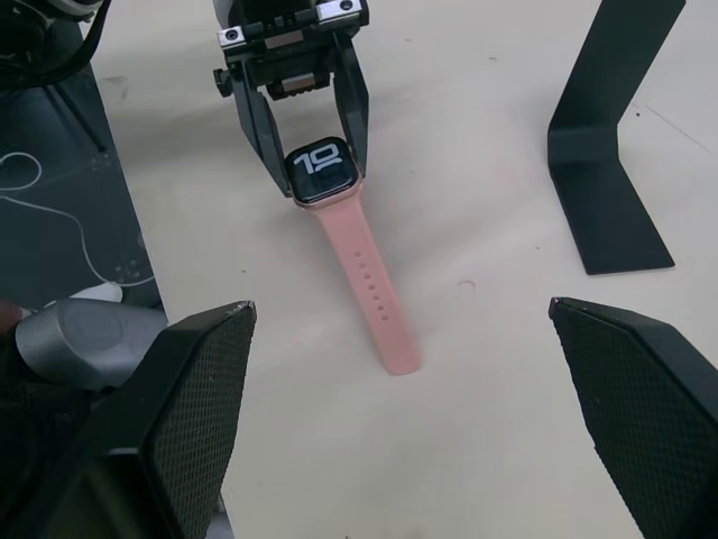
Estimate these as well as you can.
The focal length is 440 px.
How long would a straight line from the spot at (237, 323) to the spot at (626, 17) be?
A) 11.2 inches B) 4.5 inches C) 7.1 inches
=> A)
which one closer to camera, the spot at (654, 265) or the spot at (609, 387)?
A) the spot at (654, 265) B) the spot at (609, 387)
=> B)
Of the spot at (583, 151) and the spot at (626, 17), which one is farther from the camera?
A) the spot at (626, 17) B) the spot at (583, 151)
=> B)
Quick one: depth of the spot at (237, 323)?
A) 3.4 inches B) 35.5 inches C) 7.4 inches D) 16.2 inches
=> A)
